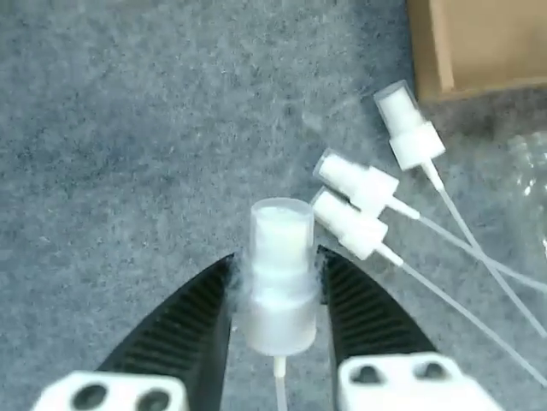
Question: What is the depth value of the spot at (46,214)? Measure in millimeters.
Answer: roughly 236 millimeters

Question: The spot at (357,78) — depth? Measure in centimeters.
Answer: roughly 20.2 centimeters

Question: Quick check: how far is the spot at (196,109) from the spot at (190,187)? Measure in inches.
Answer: roughly 1.7 inches

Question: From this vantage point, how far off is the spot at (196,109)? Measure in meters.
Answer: roughly 0.215 meters

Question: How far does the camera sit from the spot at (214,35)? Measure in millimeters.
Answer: roughly 208 millimeters

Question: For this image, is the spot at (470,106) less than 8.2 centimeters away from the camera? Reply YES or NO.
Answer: NO

